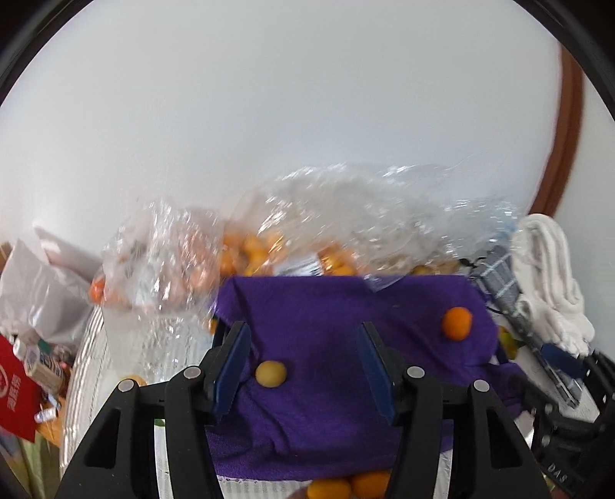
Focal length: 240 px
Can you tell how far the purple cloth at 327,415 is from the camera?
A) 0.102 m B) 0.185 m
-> B
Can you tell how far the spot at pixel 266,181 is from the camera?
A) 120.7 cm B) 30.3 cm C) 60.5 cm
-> B
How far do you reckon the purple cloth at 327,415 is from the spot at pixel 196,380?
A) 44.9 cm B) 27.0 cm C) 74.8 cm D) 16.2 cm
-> D
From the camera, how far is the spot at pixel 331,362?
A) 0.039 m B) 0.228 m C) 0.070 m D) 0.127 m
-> B
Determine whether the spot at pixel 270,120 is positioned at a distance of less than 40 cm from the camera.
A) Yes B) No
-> A
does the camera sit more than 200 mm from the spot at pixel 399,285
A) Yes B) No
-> A
